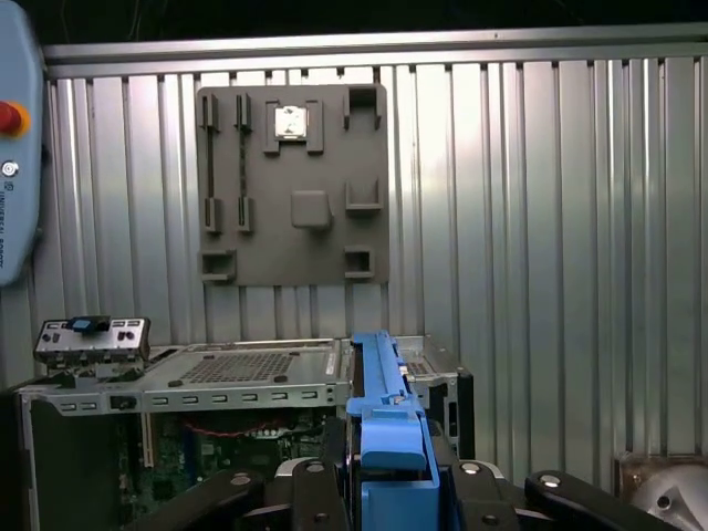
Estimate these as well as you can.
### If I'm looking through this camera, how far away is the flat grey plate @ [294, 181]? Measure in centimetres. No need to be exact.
48

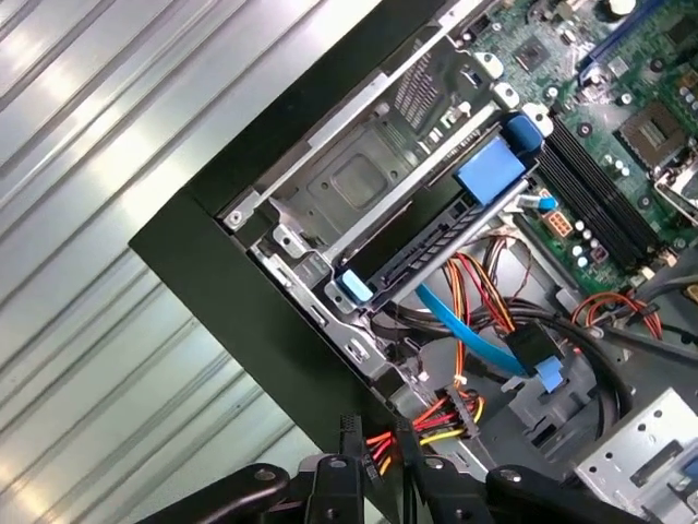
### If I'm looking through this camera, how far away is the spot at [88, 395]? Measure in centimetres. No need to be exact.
36

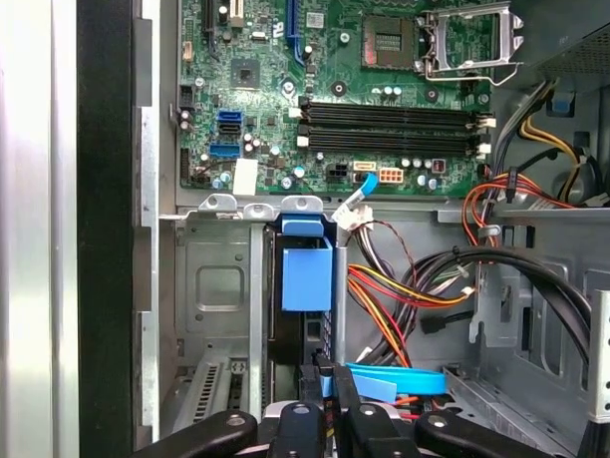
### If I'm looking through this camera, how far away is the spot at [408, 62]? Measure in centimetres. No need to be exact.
31

